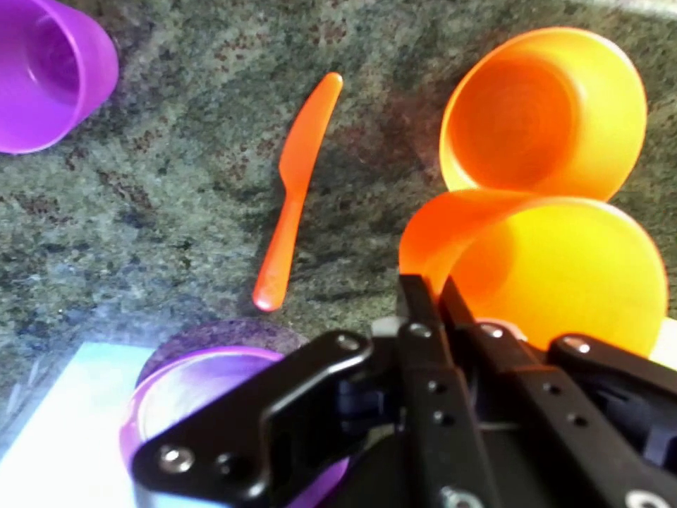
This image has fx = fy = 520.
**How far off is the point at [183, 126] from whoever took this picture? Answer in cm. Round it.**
33 centimetres.

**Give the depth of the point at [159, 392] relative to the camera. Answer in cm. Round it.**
40 centimetres.

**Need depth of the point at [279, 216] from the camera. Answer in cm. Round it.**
36 centimetres.

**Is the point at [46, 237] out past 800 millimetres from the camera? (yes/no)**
No.

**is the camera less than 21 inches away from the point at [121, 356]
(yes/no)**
Yes.

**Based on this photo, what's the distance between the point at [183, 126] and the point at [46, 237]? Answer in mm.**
127 millimetres.

